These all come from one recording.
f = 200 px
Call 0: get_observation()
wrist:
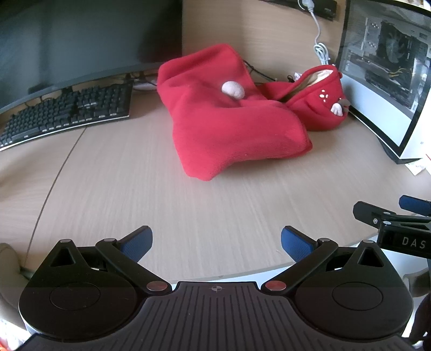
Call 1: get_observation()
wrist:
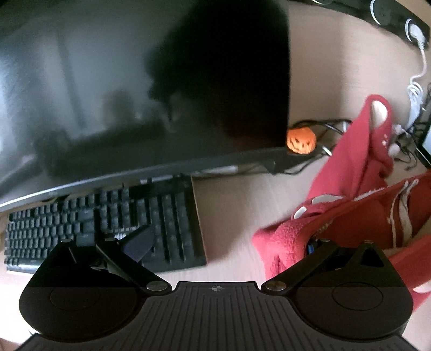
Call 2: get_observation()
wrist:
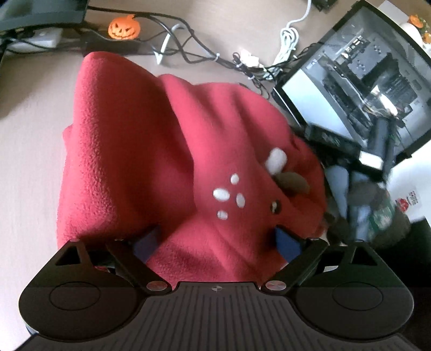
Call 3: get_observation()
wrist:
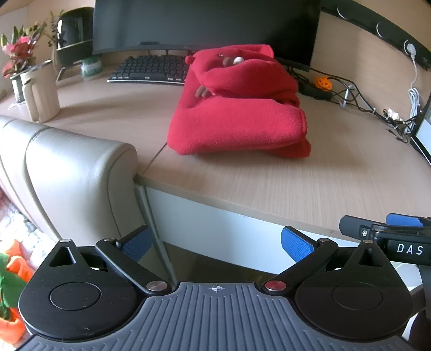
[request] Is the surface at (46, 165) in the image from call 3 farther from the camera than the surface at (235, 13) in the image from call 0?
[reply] no
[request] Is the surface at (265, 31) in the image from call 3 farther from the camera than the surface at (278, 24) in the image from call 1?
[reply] yes
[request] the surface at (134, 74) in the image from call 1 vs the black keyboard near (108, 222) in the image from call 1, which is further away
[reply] the black keyboard near (108, 222) in the image from call 1
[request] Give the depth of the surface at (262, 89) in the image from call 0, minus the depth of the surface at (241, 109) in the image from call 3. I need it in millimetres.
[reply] 188 millimeters
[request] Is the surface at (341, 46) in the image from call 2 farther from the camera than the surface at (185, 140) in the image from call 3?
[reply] yes
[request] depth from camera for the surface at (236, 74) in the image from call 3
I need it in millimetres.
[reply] 274 millimeters
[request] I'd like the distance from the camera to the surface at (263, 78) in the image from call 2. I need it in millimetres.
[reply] 522 millimeters
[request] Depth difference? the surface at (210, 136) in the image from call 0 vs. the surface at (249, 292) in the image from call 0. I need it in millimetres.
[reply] 192 millimeters
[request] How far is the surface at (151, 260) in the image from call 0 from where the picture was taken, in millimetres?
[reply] 184 millimeters
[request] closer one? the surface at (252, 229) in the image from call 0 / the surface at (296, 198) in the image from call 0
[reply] the surface at (252, 229) in the image from call 0
